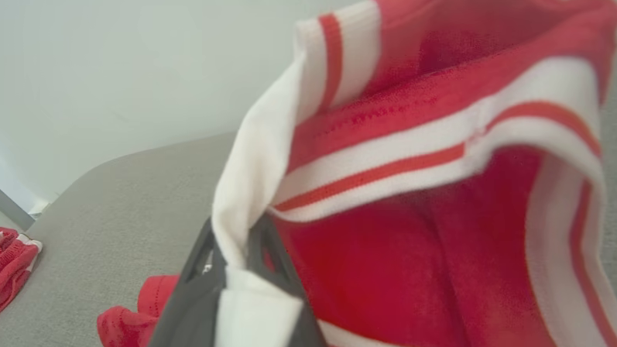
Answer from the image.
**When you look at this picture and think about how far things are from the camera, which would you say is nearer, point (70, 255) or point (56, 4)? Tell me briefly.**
Point (70, 255), it seems.

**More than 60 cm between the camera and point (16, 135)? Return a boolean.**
true

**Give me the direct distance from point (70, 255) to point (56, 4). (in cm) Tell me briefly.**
Estimated: 47.4 cm.

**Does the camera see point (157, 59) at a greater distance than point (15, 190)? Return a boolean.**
false

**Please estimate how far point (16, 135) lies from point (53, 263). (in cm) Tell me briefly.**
~69.1 cm

